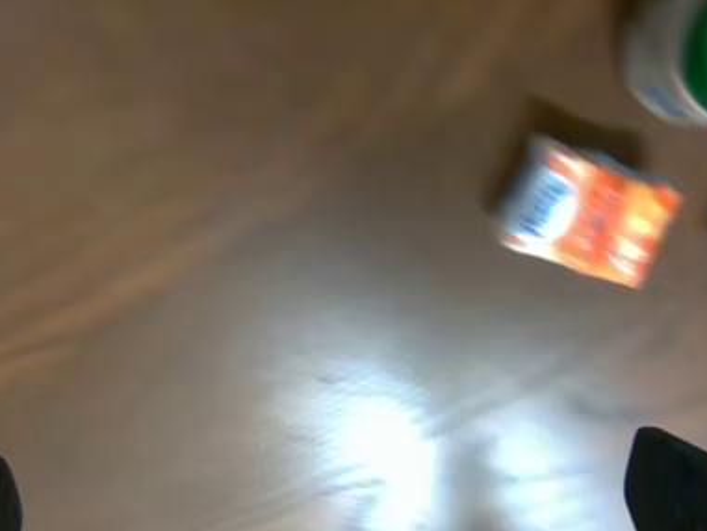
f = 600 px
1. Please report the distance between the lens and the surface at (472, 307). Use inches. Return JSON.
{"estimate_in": 13.7}
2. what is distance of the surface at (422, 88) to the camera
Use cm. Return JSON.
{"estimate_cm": 31.5}
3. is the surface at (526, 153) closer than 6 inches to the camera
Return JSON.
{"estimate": false}
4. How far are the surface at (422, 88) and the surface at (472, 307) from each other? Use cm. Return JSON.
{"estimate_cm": 12.4}
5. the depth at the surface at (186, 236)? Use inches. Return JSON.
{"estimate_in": 13.5}
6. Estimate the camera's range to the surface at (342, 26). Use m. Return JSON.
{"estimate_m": 0.308}
